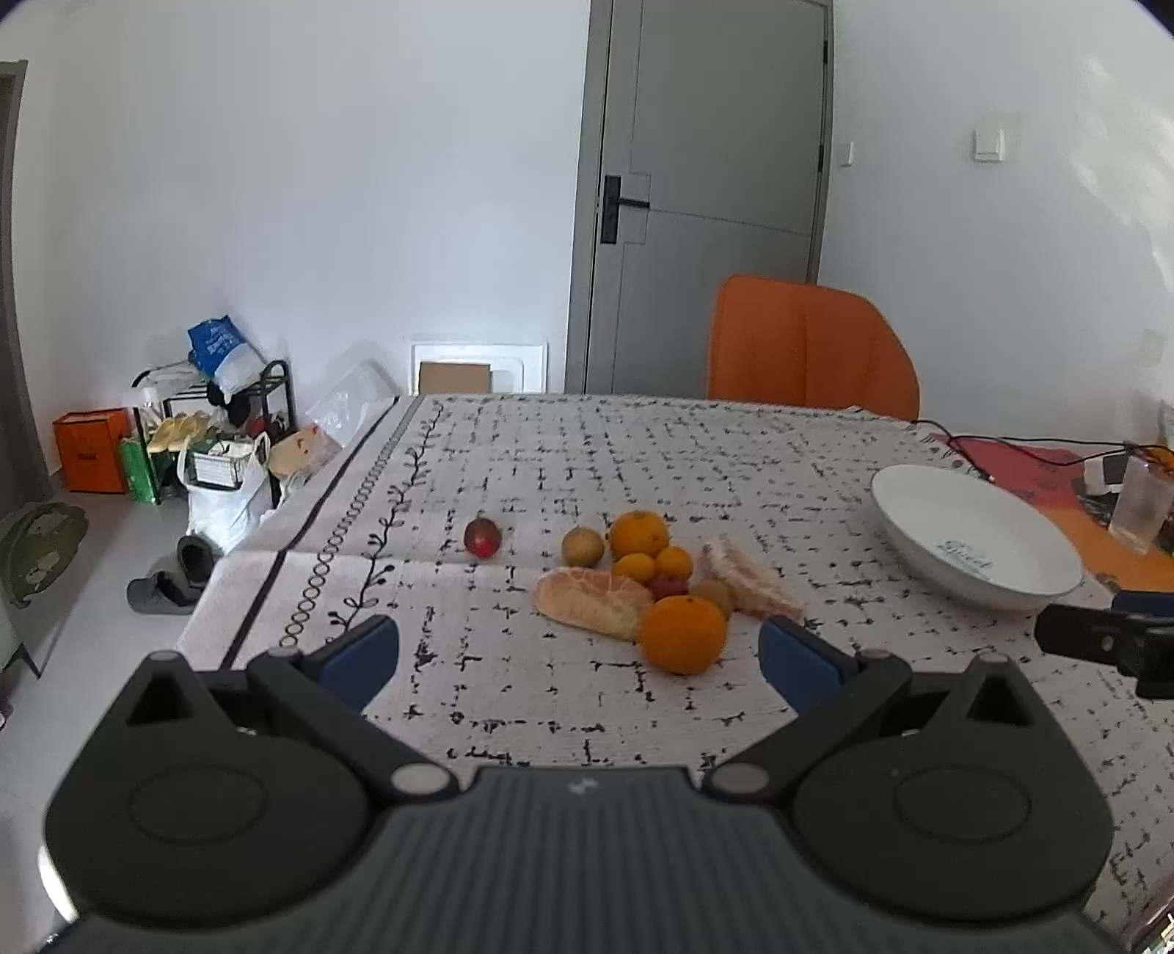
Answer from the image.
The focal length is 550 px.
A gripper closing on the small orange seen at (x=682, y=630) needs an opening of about 43 mm.
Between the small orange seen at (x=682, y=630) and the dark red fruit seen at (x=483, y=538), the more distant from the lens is the dark red fruit.
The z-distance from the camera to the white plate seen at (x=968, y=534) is 391 mm.
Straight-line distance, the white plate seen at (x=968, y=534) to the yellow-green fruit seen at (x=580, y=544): 345 mm.
